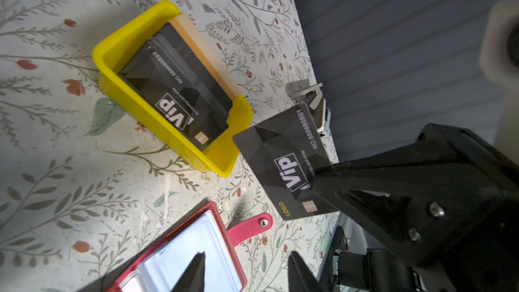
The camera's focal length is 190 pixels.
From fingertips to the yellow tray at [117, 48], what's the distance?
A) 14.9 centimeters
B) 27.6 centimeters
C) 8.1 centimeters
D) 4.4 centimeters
A
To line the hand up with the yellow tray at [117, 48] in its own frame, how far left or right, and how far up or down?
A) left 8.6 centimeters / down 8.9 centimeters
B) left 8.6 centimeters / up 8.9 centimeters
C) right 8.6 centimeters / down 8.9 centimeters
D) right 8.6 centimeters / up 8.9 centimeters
B
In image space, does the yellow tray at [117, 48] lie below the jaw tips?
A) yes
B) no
B
